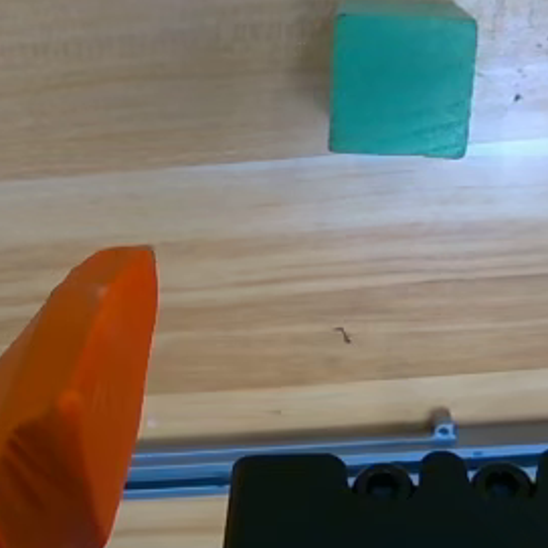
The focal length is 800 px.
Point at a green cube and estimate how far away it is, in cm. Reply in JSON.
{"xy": [403, 55], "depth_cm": 22.3}
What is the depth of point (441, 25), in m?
0.220
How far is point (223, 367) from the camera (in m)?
0.308
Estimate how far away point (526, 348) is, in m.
0.304
